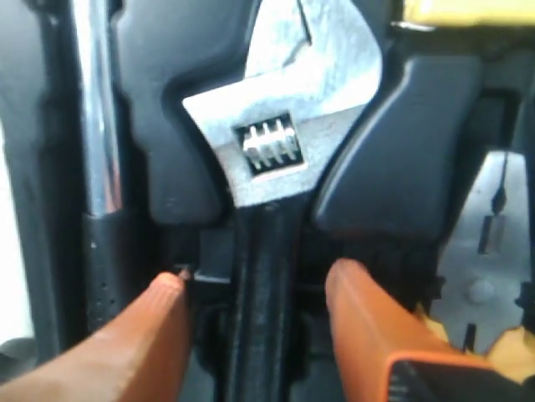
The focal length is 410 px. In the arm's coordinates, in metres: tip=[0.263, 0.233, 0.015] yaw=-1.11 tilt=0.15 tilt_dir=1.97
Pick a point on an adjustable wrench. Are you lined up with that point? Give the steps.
Adjustable wrench: pixel (280, 126)
Spot straight below the gripper: (268, 278)
Error right in the image ≈ 0.001 m
Error up in the image ≈ 0.047 m
Image right, in the arm's axes = (cos(yaw), sin(yaw)) = (cos(-1.11), sin(-1.11)) = (0.445, -0.896)
Image up, in the arm's axes = (-sin(yaw), cos(yaw)) = (0.896, 0.445)
Move = error right × image right + error up × image up = 0.001 × (0.445, -0.896) + 0.047 × (0.896, 0.445) = (0.043, 0.020) m
Goal = tip + move = (0.263, 0.233) + (0.043, 0.020) = (0.306, 0.253) m
Distance to move = √(0.043² + 0.020²) = 0.047 m
Lined up (within 0.02 m)? 0.047 ≥ 0.02, so no
